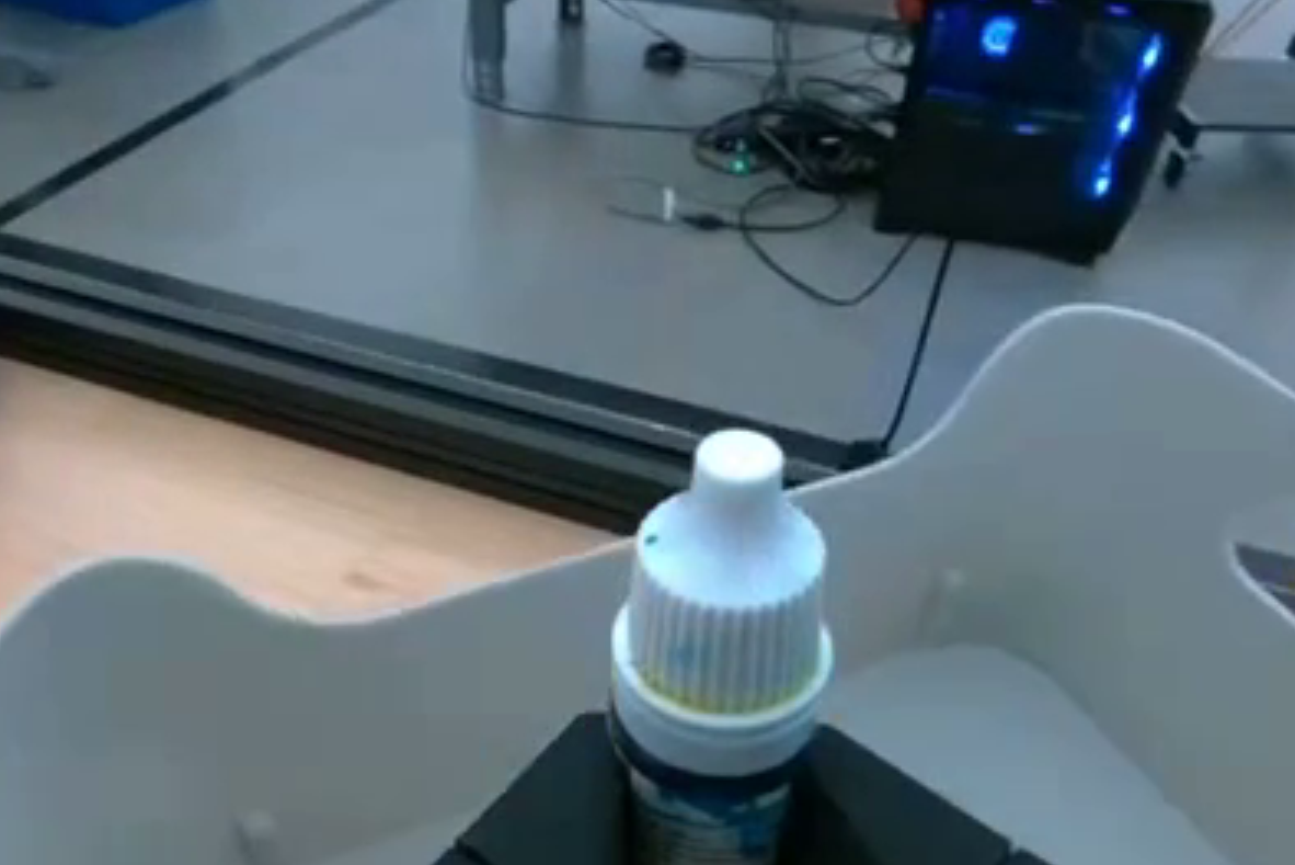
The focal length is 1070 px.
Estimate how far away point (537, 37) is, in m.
2.824
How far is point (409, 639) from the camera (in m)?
0.164
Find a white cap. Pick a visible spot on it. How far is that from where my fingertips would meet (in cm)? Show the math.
Where the fingertips would meet: at (693, 754), depth ≈ 10.9 cm
White cap: at (721, 623), depth ≈ 8.0 cm
Forward = object depth − fingertip depth = 8.0 − 10.9 = -2.9 cm
Right of the fingertips ≈ -0.1 cm
Down from the fingertips ≈ -1.5 cm
Total distance = √(forward² + right² + down²) = √((-2.9)² + (-0.1)² + (-1.5)²) = 3.3 cm
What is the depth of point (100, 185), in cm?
218.1
